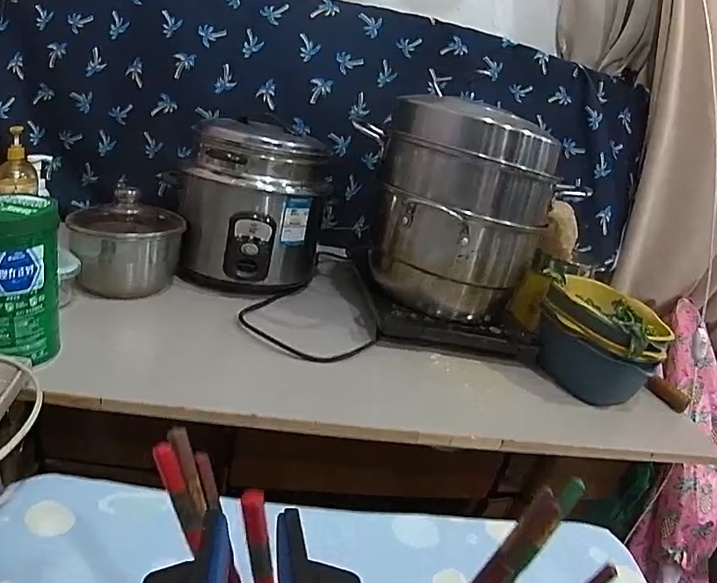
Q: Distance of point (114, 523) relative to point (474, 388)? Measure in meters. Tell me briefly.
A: Going straight from point (474, 388) to point (114, 523) covers 0.511 m.
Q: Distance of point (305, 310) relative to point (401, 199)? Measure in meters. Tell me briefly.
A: Going straight from point (401, 199) to point (305, 310) covers 0.233 m.
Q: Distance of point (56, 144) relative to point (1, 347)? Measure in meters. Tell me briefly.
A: Going straight from point (1, 347) to point (56, 144) covers 0.653 m.
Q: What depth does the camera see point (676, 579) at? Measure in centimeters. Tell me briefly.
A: Relative to the camera, point (676, 579) sits at a depth of 81.2 cm.
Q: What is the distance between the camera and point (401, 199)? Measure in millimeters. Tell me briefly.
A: From the viewpoint of this photo, point (401, 199) is 793 mm away.
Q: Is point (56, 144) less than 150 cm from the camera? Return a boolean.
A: True
